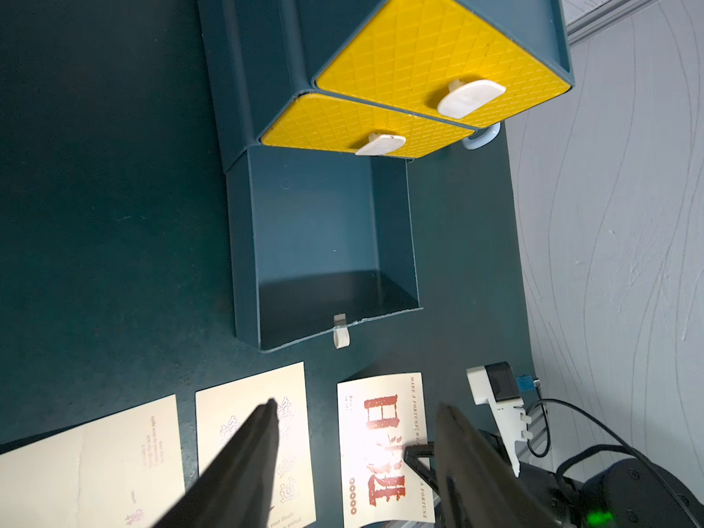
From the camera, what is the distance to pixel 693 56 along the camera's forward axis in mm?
471

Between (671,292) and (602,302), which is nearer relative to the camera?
(671,292)

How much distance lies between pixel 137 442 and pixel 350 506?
22.0cm

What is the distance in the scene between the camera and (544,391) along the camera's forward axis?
658 mm

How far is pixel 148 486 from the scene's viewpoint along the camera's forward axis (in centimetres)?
21.8

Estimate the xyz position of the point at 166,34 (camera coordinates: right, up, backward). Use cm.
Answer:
(-15.6, 18.0, -24.8)

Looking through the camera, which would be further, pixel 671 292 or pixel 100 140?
pixel 671 292

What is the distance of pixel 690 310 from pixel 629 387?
16.4 centimetres

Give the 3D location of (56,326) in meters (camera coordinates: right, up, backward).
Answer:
(-0.191, -0.038, -0.196)

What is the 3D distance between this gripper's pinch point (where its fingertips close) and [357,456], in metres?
0.275

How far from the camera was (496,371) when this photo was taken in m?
0.304

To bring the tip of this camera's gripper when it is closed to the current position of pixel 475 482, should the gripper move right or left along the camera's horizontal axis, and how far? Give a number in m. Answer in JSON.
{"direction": "right", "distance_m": 0.025}

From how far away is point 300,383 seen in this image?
0.967 ft

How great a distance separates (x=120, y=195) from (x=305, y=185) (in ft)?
0.507

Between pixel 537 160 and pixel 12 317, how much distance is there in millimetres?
820

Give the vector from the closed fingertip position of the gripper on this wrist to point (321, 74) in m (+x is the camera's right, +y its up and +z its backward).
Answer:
(-0.018, 0.138, -0.051)

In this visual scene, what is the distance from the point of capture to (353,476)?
1.061 ft

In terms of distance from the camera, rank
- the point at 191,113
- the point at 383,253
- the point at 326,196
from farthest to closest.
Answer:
the point at 383,253
the point at 326,196
the point at 191,113

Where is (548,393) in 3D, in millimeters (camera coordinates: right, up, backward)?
(436, -268, -653)

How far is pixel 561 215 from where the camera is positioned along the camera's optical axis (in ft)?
2.041

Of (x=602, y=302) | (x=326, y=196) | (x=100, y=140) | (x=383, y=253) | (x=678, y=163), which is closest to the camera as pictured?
(x=100, y=140)

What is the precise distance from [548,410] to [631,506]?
0.506 meters

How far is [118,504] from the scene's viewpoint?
0.681ft

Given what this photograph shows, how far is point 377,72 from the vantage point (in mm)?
151

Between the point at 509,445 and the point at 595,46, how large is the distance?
717mm

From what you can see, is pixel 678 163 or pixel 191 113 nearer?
pixel 191 113

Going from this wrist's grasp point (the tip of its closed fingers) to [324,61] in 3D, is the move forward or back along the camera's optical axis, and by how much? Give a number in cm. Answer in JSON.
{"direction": "forward", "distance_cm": 4.6}
